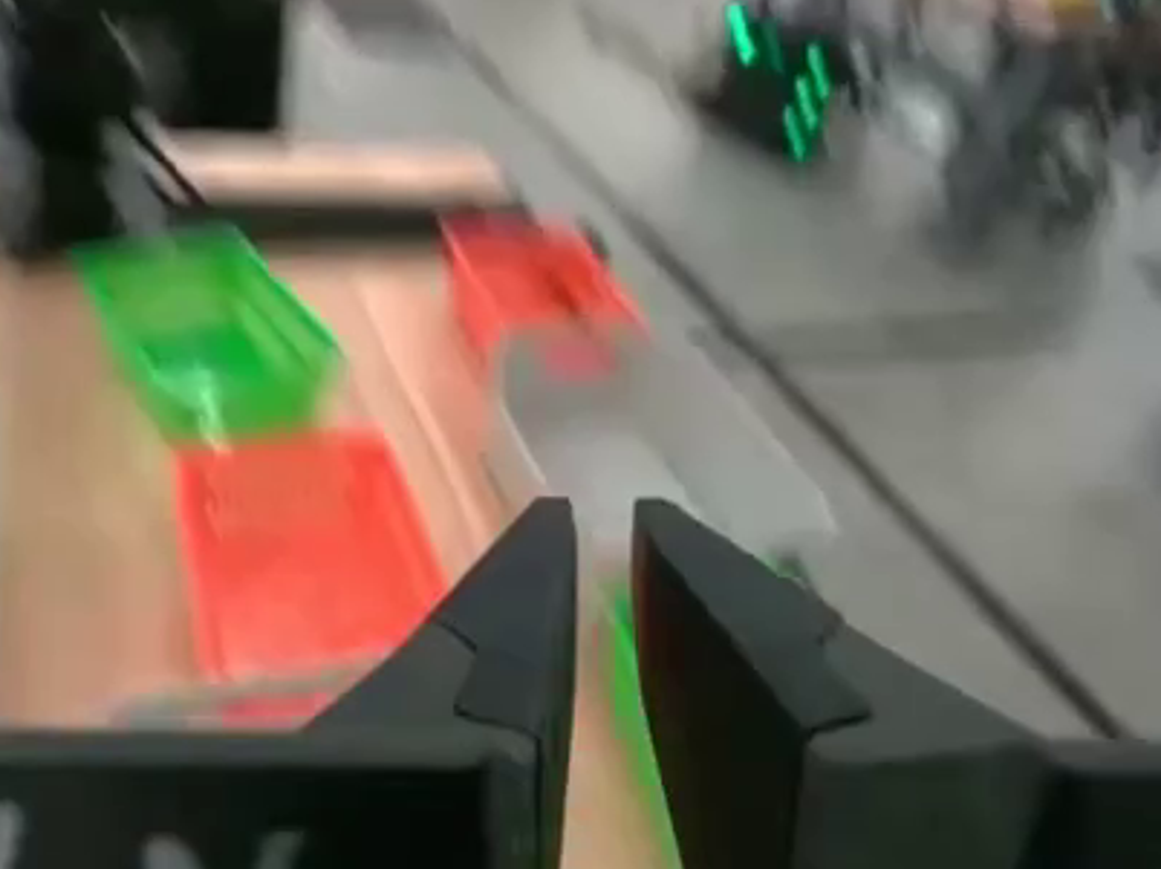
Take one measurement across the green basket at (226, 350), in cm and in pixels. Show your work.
Real size ≈ 11.5 cm
Edge pixels: (122, 367), (292, 294)
Apparent size = √((292 - 122)² + (367 - 294)²) = 185 px
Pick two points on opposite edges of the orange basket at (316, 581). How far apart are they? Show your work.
Real size ≈ 12.4 cm
Edge pixels: (187, 568), (425, 539)
Apparent size = √((425 - 187)² + (568 - 539)²) = 240 px
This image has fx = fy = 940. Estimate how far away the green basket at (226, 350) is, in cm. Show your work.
Depth = focal length · real size / apparent size = 940 · 11.5 / 185 = 58.4 cm
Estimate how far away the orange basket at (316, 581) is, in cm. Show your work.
Depth = focal length · real size / apparent size = 940 · 12.4 / 240 = 48.6 cm
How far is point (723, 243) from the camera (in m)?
2.500
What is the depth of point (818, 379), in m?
2.081
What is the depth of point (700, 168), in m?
2.858
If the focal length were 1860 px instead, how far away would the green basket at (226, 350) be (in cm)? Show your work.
Depth = focal length · real size / apparent size = 1860 · 11.5 / 185 = 115.6 cm
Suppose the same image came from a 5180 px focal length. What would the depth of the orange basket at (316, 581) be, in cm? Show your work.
Depth = focal length · real size / apparent size = 5180 · 12.4 / 240 = 267.6 cm
